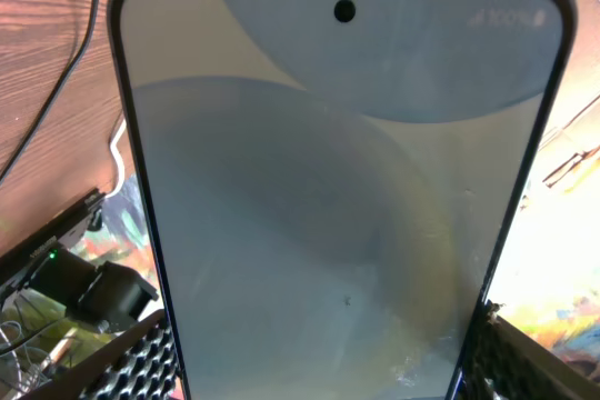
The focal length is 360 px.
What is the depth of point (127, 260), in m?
1.158
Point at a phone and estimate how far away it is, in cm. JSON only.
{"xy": [337, 117], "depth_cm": 6.6}
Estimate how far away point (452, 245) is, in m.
0.075
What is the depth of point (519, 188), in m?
0.069
